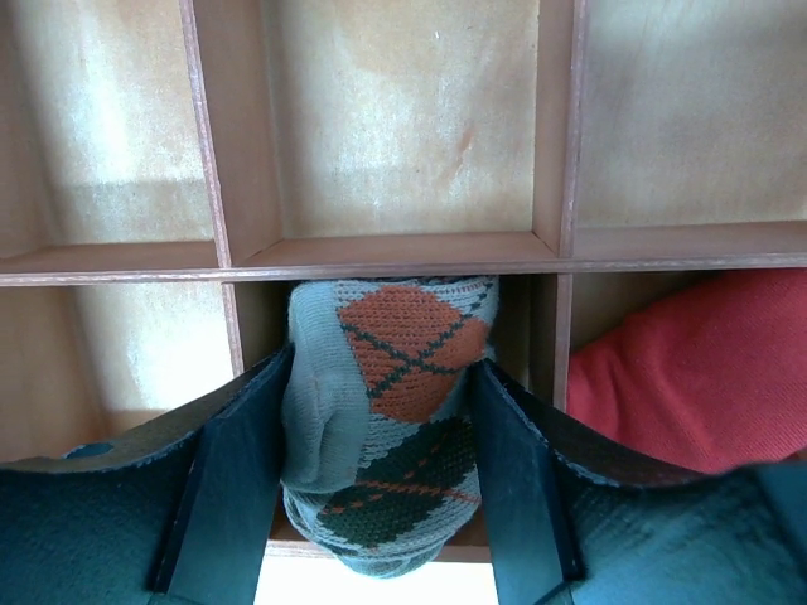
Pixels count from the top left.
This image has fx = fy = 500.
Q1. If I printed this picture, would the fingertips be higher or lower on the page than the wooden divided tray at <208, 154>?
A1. Lower.

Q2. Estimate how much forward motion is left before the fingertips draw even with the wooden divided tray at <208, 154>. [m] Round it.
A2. ~0.02 m.

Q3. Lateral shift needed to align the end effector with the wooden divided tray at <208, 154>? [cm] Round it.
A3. 4 cm left.

